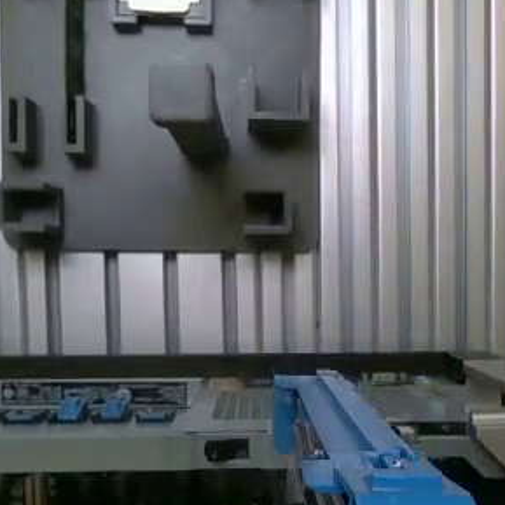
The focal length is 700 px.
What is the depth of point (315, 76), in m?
0.459
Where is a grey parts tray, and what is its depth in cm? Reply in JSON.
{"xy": [159, 34], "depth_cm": 44.7}
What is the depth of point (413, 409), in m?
0.351
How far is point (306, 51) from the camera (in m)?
0.456
